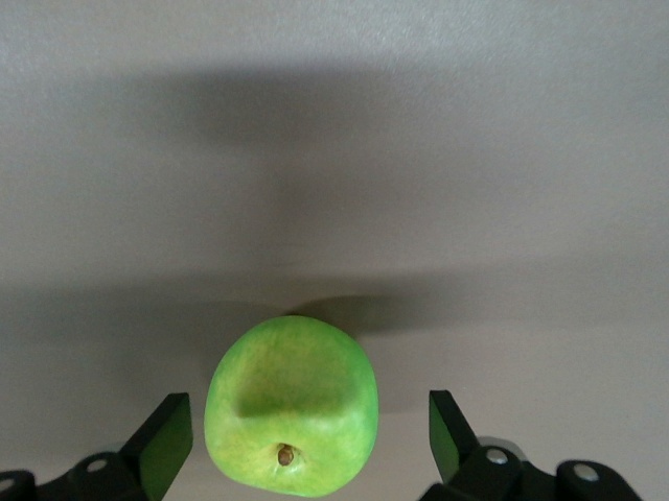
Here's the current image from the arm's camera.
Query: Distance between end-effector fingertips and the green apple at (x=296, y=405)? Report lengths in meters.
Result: It measures 0.007m.
